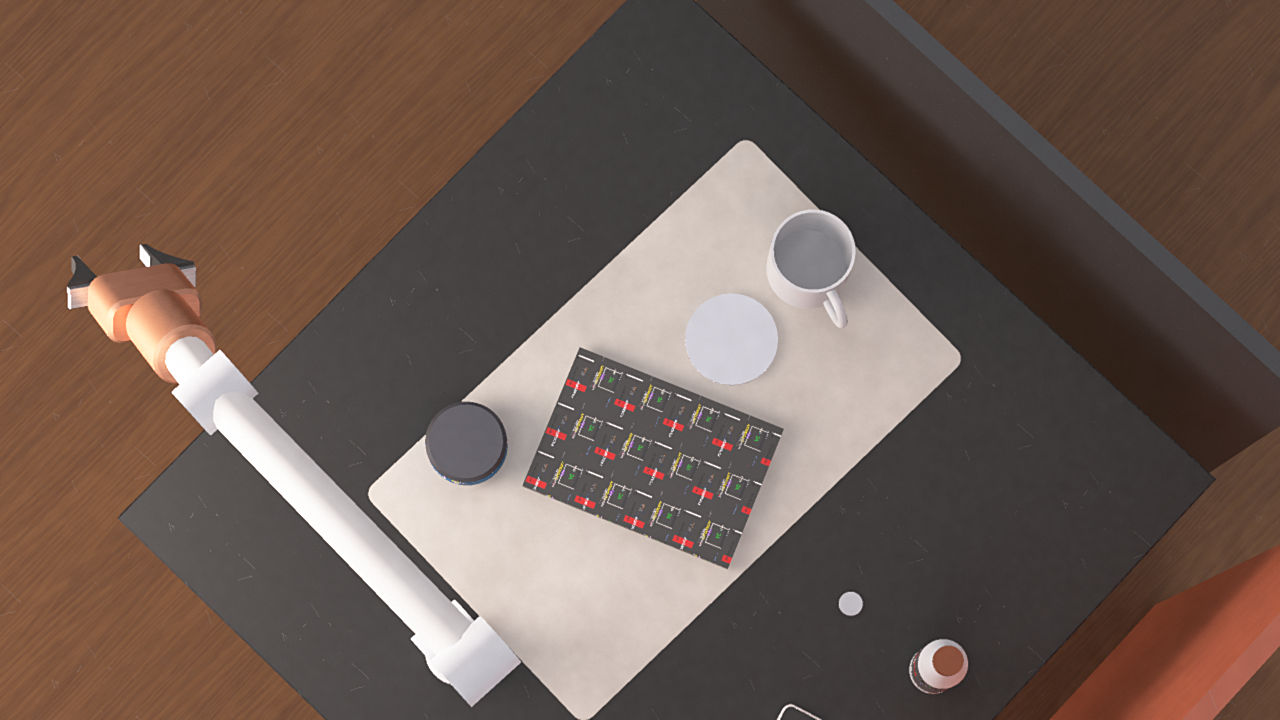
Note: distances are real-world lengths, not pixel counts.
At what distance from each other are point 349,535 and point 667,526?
0.60 meters

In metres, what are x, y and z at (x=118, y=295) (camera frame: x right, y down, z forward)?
(-0.484, -0.060, 2.842)

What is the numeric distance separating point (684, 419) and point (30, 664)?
1.21 m

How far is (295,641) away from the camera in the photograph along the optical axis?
125.09 inches

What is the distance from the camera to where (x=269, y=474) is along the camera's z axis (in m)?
2.70

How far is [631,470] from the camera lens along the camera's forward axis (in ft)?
10.49

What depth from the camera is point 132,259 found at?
13.432 ft

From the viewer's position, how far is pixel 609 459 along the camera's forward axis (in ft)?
10.50

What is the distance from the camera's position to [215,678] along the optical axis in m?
4.00

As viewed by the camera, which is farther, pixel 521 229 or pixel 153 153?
pixel 153 153

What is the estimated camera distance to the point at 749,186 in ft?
10.69

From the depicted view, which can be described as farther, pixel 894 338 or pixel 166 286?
pixel 894 338

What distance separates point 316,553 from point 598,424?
32.3 centimetres

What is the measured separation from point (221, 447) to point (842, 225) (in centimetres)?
69.0

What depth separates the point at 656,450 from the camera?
320.1 centimetres

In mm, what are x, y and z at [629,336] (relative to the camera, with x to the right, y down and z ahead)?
(-11, -25, 3232)

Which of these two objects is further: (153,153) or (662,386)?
(153,153)

